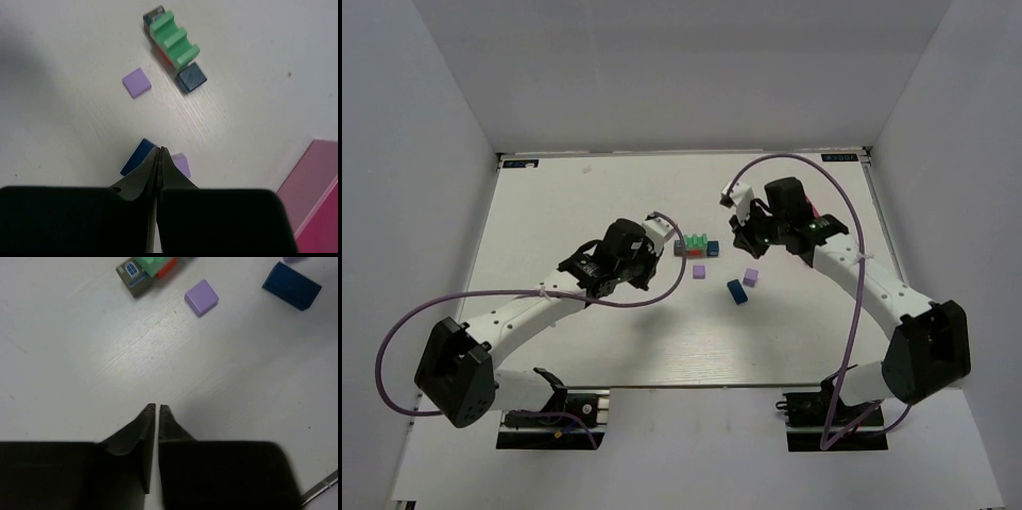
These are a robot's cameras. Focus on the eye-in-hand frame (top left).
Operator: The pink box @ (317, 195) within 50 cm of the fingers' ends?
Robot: Yep.
